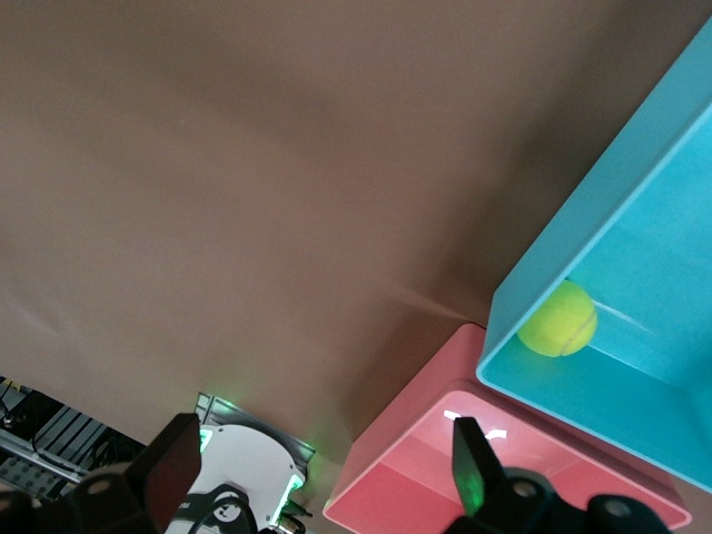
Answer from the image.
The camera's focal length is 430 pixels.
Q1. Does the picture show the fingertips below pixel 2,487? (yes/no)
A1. No

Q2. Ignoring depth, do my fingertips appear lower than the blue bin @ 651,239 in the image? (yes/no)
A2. Yes

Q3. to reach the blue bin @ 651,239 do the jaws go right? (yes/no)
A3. Yes

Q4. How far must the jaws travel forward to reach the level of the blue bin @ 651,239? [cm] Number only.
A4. 21.5

